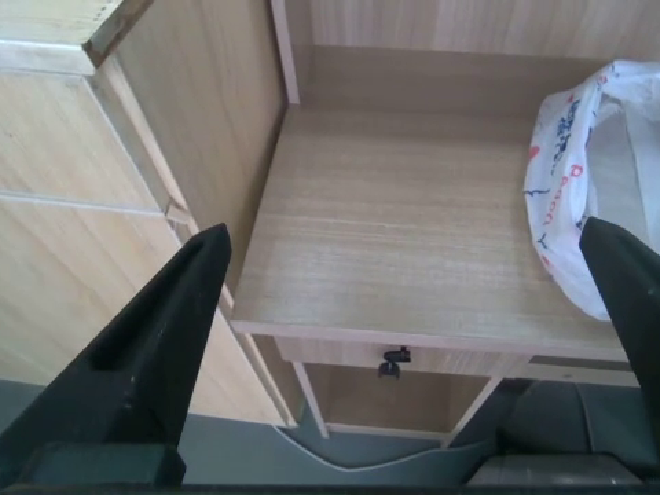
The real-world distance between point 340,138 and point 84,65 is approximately 13.6in.
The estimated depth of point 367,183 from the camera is 20.9in.
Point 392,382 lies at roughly 38.3in from the camera.
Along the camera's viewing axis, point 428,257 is 18.5in out.
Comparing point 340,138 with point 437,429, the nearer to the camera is point 340,138.
